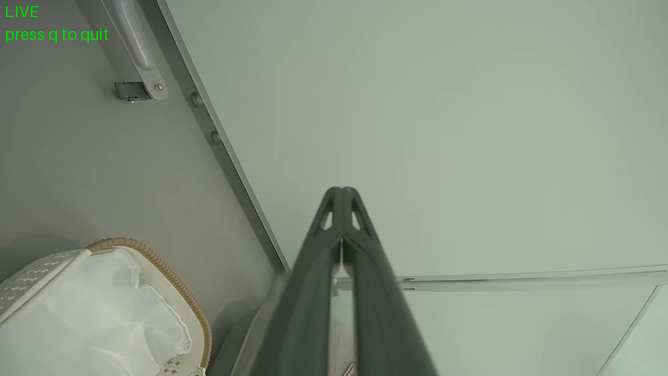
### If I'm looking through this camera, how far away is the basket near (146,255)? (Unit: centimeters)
In this image, the depth of the basket near (146,255) is roughly 37.0 cm.

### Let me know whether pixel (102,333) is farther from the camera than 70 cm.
No.

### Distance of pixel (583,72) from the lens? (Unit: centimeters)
In this image, the depth of pixel (583,72) is roughly 45.5 cm.

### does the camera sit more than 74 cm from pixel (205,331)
No.

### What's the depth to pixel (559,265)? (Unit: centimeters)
From the viewpoint of this photo, pixel (559,265) is 72.5 cm away.

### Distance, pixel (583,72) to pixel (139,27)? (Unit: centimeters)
The straight-line distance between pixel (583,72) and pixel (139,27) is 79.2 cm.

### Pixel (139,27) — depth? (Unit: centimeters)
The image puts pixel (139,27) at a depth of 43.4 cm.

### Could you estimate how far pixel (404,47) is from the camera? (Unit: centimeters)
From the look of it, pixel (404,47) is 49.8 cm from the camera.

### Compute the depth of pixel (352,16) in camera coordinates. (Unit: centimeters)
The camera sees pixel (352,16) at a depth of 48.4 cm.

